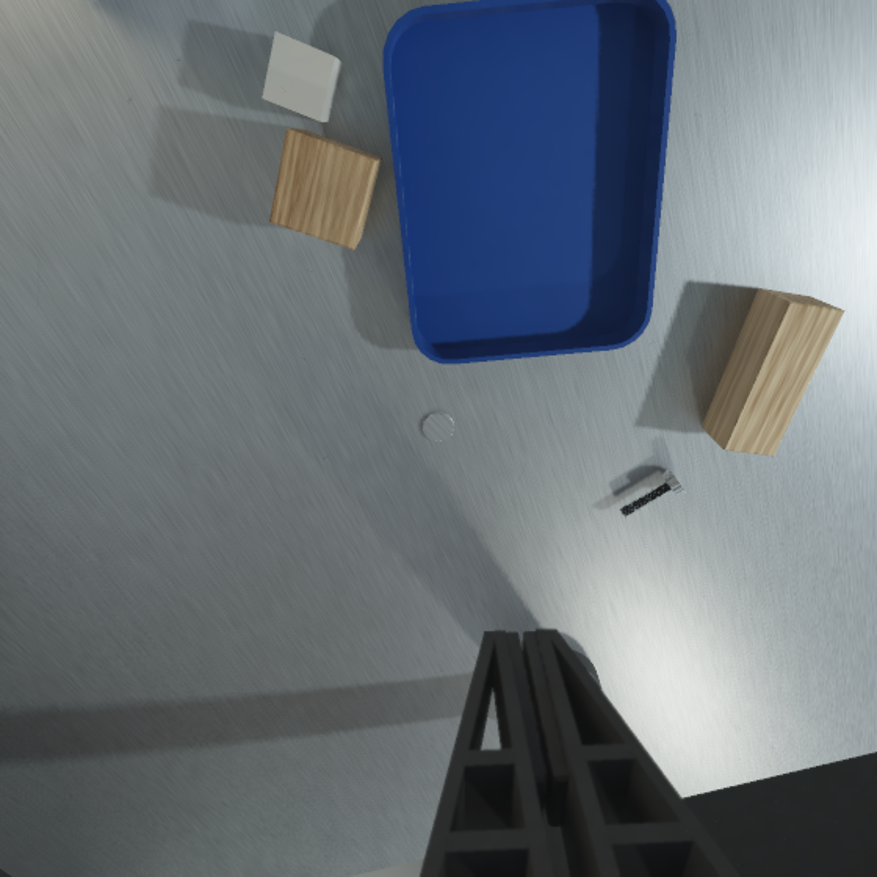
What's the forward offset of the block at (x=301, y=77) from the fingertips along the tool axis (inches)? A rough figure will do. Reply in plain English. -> Measured along the approach axis, the fingertips are short of the block at (x=301, y=77) by 10in.
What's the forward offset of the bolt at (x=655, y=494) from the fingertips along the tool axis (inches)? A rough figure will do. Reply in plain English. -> Measured along the approach axis, the fingertips are short of the bolt at (x=655, y=494) by 10in.
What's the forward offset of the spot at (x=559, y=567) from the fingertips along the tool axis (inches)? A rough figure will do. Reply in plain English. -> Measured along the approach axis, the fingertips are short of the spot at (x=559, y=567) by 11in.
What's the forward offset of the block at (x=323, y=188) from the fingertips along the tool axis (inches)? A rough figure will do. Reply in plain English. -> Measured along the approach axis, the fingertips are short of the block at (x=323, y=188) by 9in.
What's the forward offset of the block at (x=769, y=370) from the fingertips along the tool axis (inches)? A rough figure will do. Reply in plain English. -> Measured along the approach axis, the fingertips are short of the block at (x=769, y=370) by 10in.
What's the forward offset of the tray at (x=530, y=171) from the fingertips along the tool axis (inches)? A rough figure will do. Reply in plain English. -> Measured along the approach axis, the fingertips are short of the tray at (x=530, y=171) by 11in.
